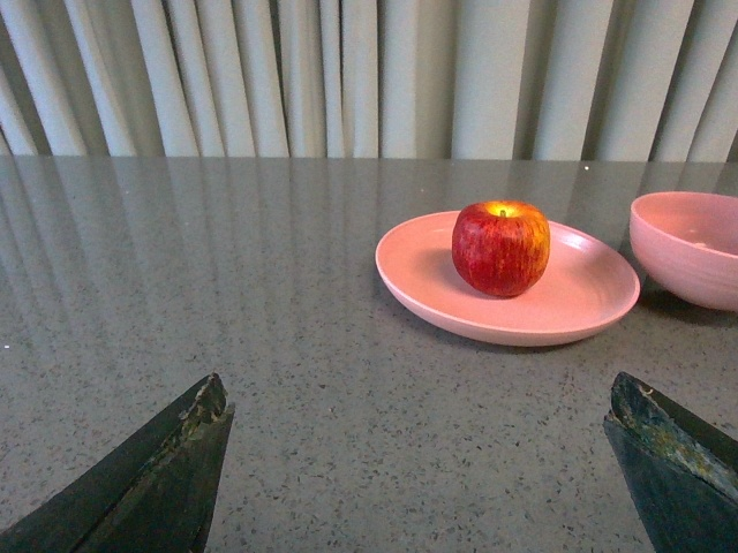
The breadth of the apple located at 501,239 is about 67 mm.
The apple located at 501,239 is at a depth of 311 mm.
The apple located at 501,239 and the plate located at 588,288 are 96 mm apart.
